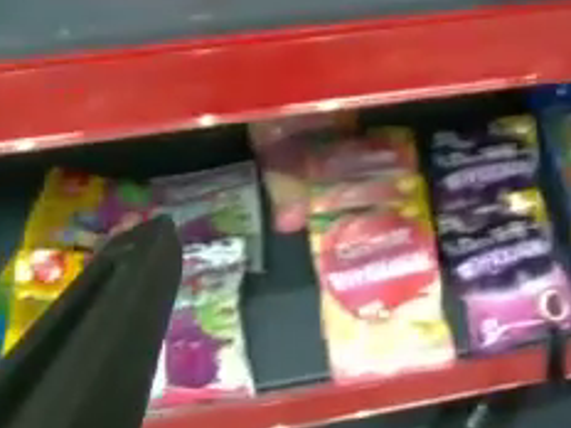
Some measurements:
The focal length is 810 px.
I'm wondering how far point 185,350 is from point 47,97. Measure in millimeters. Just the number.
372
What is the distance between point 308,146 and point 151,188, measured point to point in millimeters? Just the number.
160
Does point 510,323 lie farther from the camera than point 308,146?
No.
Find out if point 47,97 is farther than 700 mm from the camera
No.
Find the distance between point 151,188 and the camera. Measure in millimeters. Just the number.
836
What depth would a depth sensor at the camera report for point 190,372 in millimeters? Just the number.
710
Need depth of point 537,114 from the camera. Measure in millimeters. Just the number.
815
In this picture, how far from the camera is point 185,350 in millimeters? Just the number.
717
